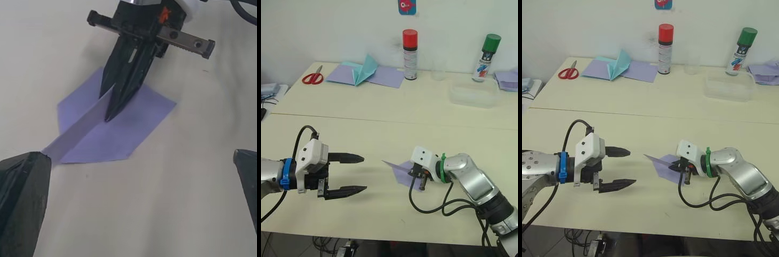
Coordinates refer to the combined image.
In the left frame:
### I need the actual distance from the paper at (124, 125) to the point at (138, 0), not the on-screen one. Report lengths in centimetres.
10.5

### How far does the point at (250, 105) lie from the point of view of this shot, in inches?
10.2

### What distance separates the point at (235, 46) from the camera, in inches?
12.2

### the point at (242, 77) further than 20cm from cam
yes

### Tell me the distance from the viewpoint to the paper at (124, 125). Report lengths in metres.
0.240

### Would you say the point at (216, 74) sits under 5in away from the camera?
no

